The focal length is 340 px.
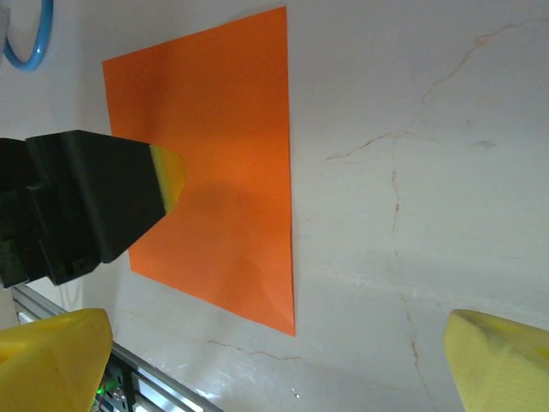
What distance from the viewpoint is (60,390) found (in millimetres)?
75

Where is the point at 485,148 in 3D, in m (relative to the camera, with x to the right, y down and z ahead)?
(0.087, -0.024, 0.137)

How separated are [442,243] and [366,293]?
50 mm

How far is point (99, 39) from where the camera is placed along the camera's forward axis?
0.946ft

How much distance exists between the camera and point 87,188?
14.2cm

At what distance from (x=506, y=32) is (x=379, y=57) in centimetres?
4.8

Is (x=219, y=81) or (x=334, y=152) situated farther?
(x=219, y=81)

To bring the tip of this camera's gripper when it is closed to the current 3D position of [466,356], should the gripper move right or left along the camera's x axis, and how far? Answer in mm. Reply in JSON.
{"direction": "right", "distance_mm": 47}

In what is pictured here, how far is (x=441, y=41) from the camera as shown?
0.138 metres

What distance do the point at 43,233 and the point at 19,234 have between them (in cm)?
1.8

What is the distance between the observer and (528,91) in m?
0.125

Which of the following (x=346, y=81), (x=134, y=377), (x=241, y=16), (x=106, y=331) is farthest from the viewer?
(x=134, y=377)

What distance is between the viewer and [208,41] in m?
0.214

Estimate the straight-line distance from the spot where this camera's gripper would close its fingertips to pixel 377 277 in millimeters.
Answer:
100

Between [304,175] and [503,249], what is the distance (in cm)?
10.1

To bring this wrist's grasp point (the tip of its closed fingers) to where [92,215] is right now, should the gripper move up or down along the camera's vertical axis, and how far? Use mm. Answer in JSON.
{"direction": "up", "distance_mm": 29}

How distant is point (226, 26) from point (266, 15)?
31 millimetres

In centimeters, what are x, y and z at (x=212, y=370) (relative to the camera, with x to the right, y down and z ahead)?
(-5.2, 14.1, 28.8)

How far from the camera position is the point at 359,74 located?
161 millimetres

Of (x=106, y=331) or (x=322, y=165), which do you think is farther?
(x=322, y=165)

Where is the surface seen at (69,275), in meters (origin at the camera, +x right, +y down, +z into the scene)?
(-0.088, 0.030, 0.144)

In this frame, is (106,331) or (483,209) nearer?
(106,331)

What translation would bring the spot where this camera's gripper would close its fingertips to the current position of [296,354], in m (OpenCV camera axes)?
(0.014, 0.065, 0.130)

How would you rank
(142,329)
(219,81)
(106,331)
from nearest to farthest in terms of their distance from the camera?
(106,331)
(219,81)
(142,329)

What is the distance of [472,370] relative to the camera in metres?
0.082

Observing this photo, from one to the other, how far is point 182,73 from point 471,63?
0.179 m

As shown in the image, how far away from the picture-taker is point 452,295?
156 mm
